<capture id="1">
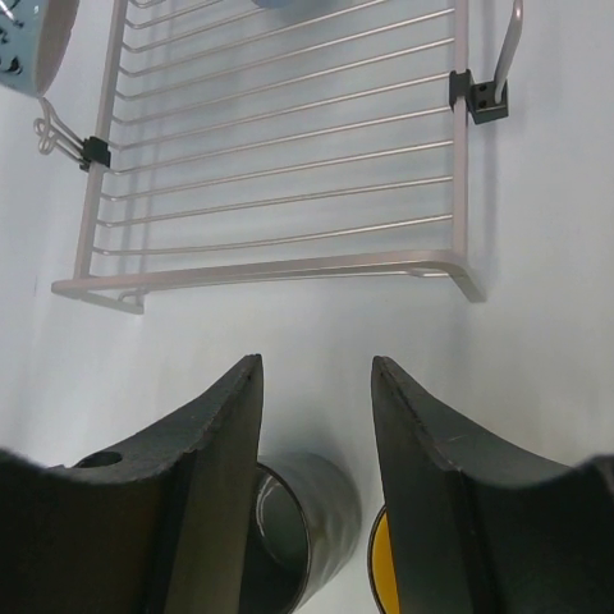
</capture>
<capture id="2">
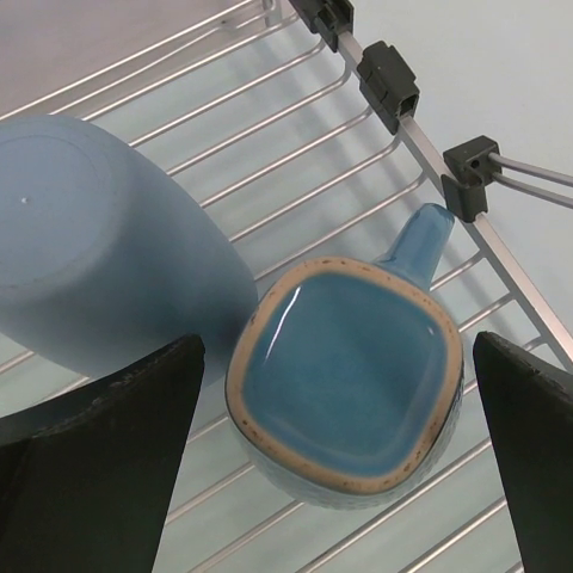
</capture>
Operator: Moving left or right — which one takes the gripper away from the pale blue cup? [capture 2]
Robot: right
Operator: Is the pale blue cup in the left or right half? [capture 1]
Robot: left
